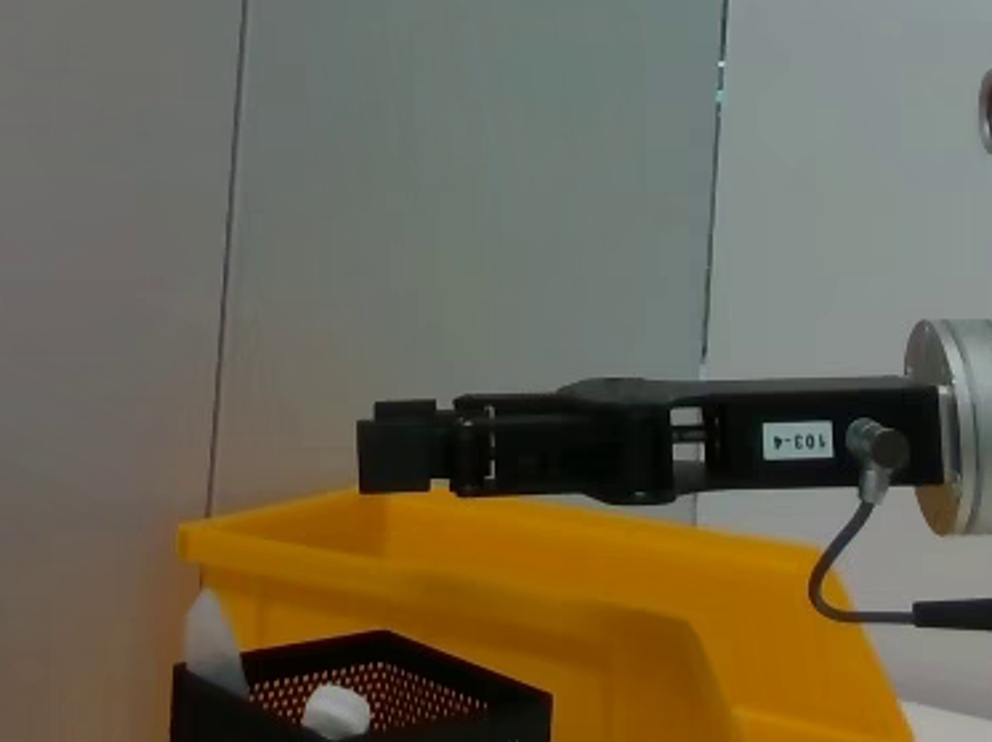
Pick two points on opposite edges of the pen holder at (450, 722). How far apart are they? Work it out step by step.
Actual size ≈ 9.5 cm
Edge pixels: (174, 710), (549, 710)
Size in the image = 549 − 174 = 375 px
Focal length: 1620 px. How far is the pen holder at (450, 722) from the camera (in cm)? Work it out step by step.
Depth = focal length × actual size ÷ size in the image = 1620 × 9.5 ÷ 375 = 41.0 cm
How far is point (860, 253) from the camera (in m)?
0.880
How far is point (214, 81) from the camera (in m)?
0.578
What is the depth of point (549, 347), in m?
0.780
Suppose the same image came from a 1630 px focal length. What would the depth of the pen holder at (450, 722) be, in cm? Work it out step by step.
Depth = focal length × actual size ÷ size in the image = 1630 × 9.5 ÷ 375 = 41.3 cm
